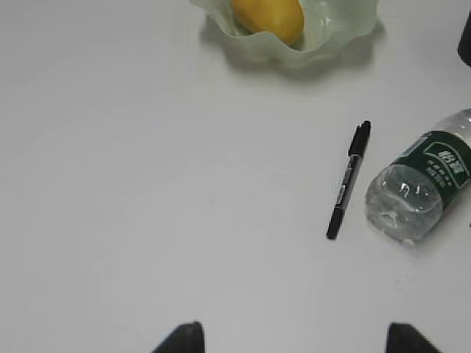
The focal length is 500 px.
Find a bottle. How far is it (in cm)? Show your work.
Location: (409, 197)
Edges: (418, 139), (468, 187)
Apparent size = sqrt((468 - 418)^2 + (187 - 139)^2) = 69 px
Actual size: about 5.5 cm
Depth = focal length * actual size / apparent size = 500 * 5.5 / 69 = 39.9 cm
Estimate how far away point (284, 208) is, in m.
0.43
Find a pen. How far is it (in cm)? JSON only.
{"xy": [357, 147], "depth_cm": 45.9}
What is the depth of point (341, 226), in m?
0.42
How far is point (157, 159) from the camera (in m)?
0.46
